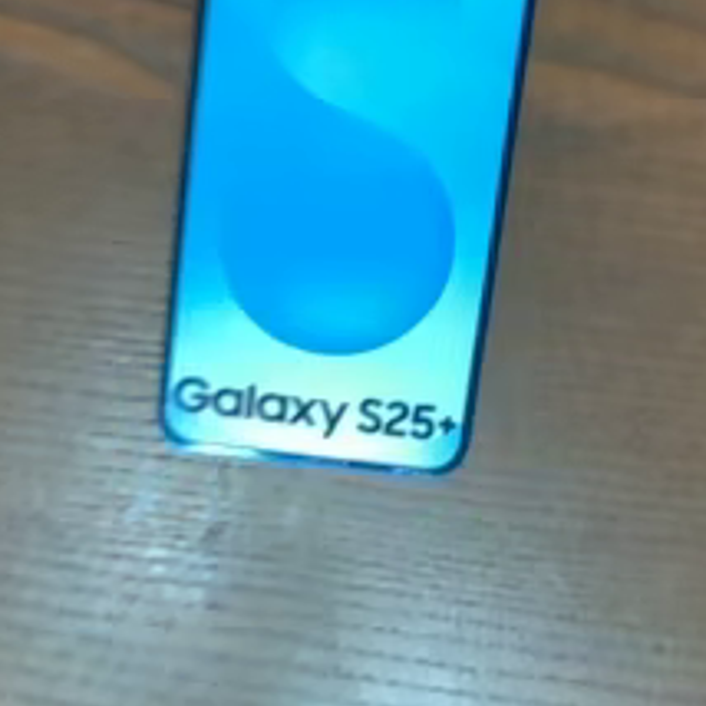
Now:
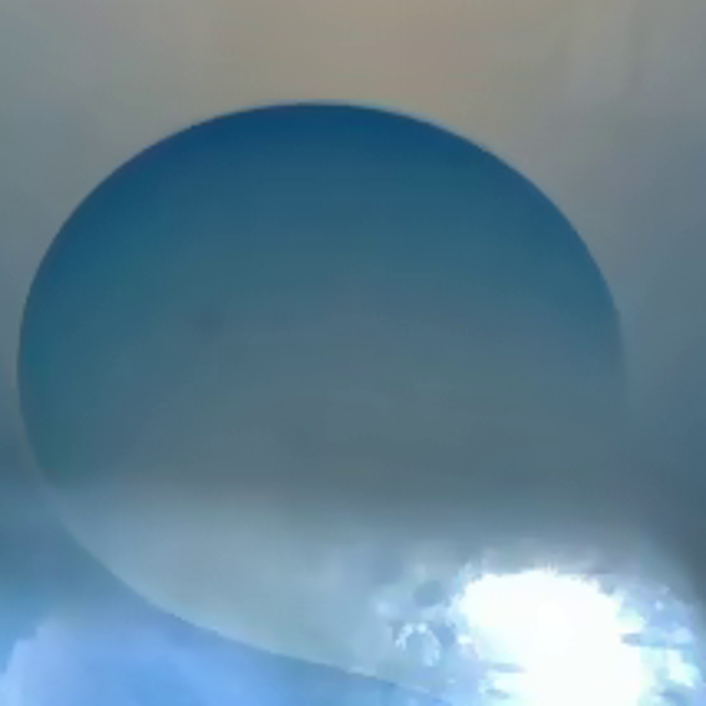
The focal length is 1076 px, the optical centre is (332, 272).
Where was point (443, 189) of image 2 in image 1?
out of view
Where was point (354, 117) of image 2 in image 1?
out of view
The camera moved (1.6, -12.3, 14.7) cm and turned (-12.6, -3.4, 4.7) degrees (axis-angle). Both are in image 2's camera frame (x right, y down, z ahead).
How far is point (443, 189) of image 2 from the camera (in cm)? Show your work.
Match in image 1: out of view, so can't triangulate
Depth by eye: about 7.2 cm
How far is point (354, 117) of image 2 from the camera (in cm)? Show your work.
Match in image 1: out of view, so can't triangulate
Depth by eye: about 7.0 cm
